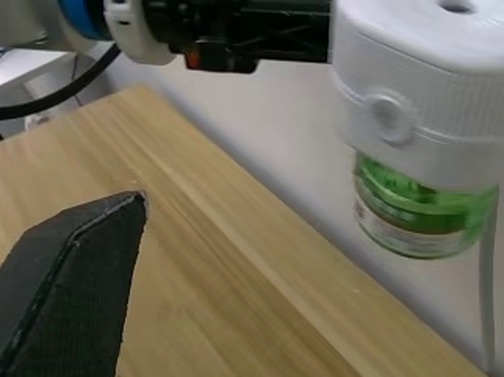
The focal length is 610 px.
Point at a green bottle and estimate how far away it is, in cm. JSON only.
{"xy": [414, 221], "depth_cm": 18.0}
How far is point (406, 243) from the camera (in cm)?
19.0
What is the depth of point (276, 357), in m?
0.381
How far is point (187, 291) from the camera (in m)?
0.435
